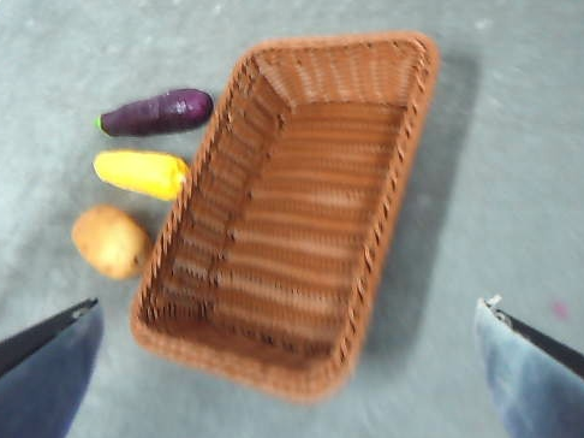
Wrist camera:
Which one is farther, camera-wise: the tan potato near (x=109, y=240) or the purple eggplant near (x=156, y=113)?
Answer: purple eggplant
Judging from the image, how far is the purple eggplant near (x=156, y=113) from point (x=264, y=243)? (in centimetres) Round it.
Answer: 20
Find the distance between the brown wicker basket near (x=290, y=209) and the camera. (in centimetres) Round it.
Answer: 48
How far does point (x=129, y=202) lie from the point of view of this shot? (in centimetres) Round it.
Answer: 57
